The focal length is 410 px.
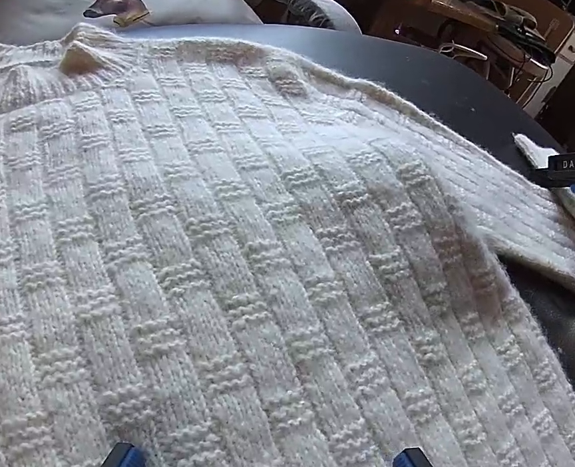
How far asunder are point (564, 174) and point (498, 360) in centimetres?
22.0

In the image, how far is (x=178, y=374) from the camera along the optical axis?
119mm

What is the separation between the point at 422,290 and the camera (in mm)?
171

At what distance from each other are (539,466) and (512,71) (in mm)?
1659

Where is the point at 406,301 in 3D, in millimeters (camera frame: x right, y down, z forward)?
(50, 27, 165)

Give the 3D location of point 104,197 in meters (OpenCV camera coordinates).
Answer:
(-0.077, -0.019, 0.164)

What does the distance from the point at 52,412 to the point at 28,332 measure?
3.1 cm

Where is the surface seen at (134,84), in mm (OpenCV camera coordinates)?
(-91, -99, 234)

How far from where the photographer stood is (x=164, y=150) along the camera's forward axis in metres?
0.195

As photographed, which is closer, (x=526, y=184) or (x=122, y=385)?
(x=122, y=385)

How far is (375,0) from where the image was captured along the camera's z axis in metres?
0.939

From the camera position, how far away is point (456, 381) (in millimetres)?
148

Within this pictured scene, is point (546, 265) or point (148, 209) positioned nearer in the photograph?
point (148, 209)

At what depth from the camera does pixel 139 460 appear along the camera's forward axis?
0.095 m

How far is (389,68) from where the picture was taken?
40.3cm

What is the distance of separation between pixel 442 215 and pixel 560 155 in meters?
0.188

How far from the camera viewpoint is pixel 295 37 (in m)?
0.390

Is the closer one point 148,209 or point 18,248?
point 18,248

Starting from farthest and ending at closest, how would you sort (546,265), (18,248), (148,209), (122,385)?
(546,265) > (148,209) > (18,248) > (122,385)

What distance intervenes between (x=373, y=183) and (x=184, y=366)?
0.122 meters

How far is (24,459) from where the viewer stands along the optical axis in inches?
3.40

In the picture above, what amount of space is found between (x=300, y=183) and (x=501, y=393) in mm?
131

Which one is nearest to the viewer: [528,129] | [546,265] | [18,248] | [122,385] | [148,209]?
[122,385]
